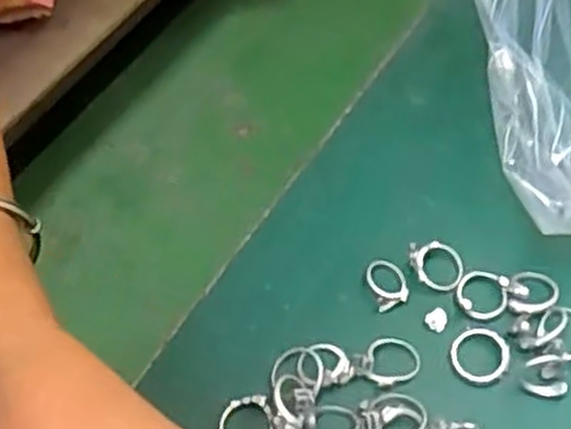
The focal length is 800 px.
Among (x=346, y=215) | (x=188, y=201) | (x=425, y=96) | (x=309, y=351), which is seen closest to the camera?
(x=309, y=351)

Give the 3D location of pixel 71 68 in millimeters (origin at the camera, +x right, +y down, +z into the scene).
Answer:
(-301, -206, 1120)

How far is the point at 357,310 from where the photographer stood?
1.103 feet

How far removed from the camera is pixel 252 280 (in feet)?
1.110

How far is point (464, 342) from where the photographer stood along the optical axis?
0.323 meters

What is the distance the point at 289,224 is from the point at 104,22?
0.869 metres

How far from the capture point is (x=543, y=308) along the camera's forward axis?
0.328 metres

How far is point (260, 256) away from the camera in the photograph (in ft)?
1.123

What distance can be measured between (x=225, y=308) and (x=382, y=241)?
74mm

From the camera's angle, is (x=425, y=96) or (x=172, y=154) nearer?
(x=425, y=96)

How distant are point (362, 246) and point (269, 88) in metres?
0.983

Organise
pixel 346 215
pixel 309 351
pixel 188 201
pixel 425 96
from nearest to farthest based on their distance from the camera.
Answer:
1. pixel 309 351
2. pixel 346 215
3. pixel 425 96
4. pixel 188 201

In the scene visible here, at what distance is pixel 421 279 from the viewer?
337 millimetres

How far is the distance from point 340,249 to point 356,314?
0.029 m

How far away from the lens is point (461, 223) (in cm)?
35.5

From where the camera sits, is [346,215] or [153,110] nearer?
[346,215]

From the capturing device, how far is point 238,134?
50.22 inches

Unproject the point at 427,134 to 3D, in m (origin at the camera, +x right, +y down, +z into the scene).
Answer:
(0.067, -0.038, 0.379)

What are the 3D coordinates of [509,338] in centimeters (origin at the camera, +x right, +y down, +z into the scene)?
(9.0, 5.0, 32.2)

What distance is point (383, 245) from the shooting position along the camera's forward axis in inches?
13.67

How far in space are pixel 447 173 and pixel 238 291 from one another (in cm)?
11.2

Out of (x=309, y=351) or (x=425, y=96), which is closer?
(x=309, y=351)

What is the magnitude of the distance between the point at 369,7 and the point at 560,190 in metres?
1.106
